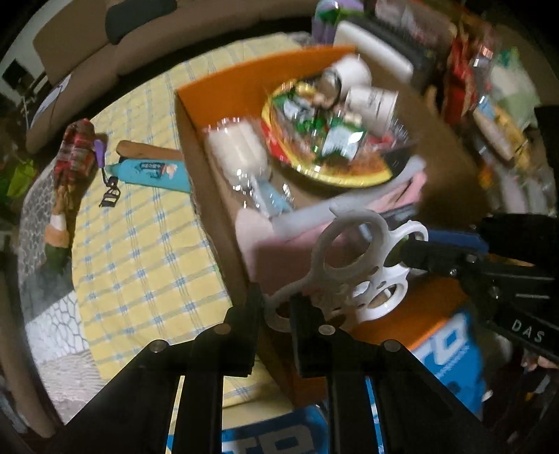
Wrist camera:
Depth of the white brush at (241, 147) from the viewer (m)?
roughly 0.210 meters

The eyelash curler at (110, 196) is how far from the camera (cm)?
roughly 25.0 centimeters

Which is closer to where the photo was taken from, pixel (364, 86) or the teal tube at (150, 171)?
pixel (364, 86)

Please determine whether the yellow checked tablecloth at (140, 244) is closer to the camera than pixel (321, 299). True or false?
false

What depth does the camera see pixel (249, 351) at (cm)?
roughly 7.2 centimeters

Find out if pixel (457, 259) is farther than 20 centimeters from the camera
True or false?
false

